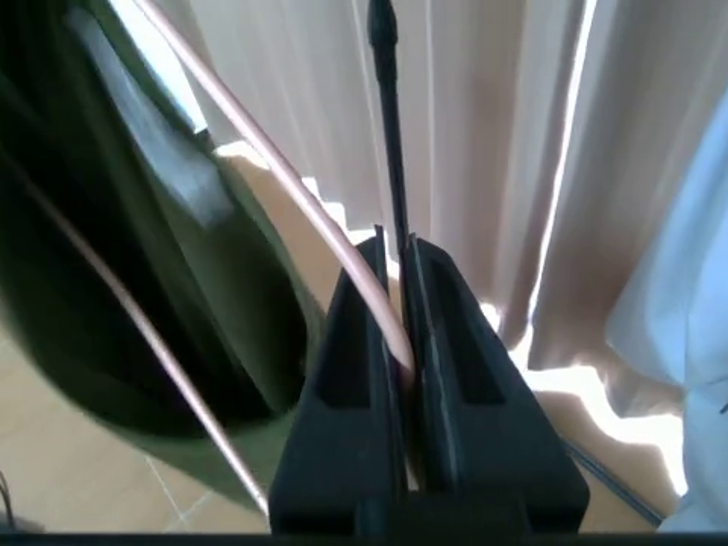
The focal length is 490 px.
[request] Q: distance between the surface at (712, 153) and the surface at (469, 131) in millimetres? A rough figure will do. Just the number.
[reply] 395
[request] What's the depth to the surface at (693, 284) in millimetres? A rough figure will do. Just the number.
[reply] 522
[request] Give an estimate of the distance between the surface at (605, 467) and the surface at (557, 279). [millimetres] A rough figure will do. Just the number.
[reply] 392
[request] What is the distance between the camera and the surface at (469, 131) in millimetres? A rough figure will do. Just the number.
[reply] 817
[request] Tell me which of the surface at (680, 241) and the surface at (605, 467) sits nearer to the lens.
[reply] surface at (680, 241)
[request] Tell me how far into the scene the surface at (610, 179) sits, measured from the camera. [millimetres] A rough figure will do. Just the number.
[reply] 681
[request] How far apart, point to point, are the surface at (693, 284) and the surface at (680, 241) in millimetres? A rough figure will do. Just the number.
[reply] 47
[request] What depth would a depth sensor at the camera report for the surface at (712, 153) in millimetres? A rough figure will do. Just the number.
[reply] 477
